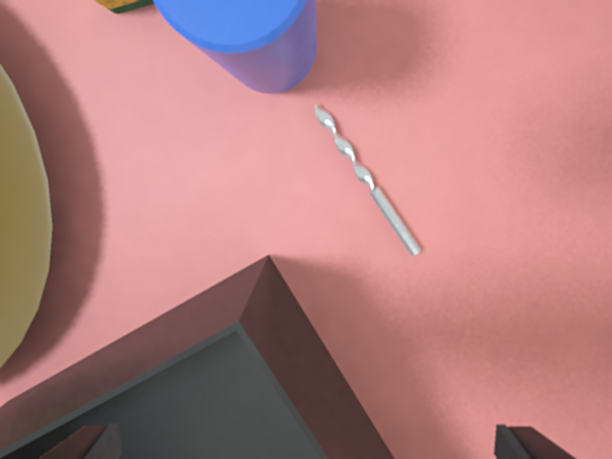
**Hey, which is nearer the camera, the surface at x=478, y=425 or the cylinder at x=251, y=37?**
The cylinder at x=251, y=37 is closest.

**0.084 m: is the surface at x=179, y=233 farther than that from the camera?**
yes

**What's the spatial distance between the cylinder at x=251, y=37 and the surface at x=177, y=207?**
They're about 0.112 m apart.

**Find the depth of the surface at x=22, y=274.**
The depth is 0.181 m.

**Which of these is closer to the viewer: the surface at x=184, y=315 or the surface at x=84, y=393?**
The surface at x=84, y=393 is the nearer one.

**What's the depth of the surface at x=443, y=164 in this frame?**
Roughly 0.183 m.

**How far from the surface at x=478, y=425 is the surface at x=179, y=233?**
Straight line: 0.177 m.

